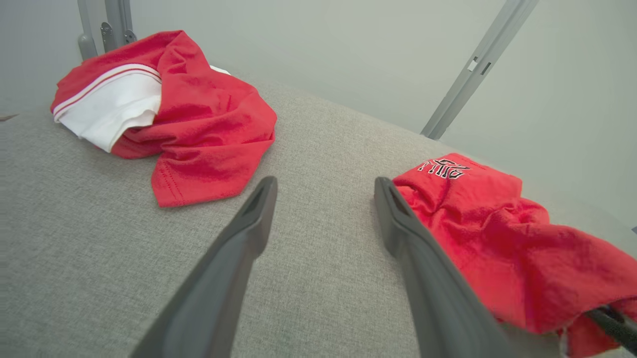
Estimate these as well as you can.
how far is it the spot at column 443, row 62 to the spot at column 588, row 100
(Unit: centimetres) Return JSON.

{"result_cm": 44}

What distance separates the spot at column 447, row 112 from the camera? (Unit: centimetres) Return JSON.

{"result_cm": 74}

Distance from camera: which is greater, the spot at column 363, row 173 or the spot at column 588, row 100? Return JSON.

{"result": "spot at column 588, row 100"}

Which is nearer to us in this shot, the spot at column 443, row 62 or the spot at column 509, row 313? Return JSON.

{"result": "spot at column 509, row 313"}

